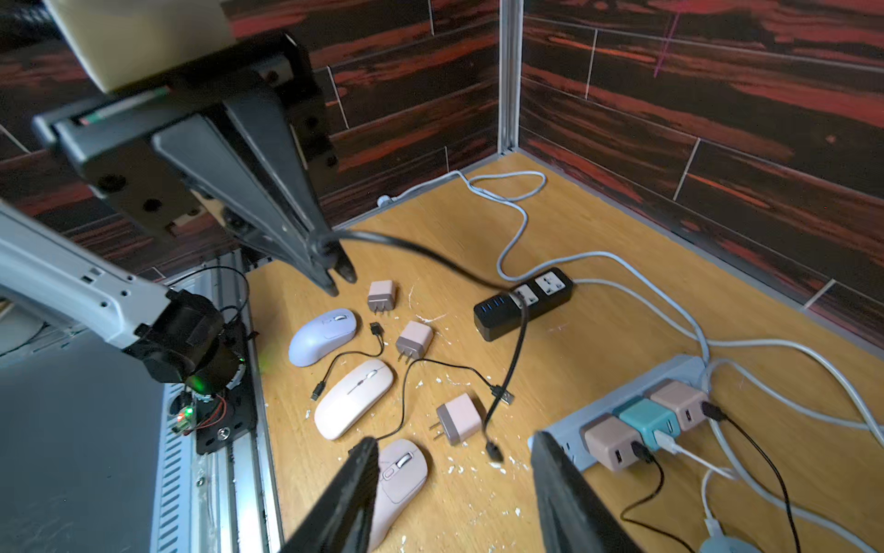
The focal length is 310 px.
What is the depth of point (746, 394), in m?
0.373
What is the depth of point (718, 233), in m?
0.512
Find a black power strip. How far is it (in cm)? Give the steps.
Pixel: (548, 291)
Endpoints: (476, 326), (569, 278)
Span in the image = √((569 - 476)² + (326 - 278)²) = 105 px
Real span ≈ 16.4 cm
Distance from the camera = focal length × real span / span in the image = 310 × 16.4 / 105 = 48.4 cm
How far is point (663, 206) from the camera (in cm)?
57.1
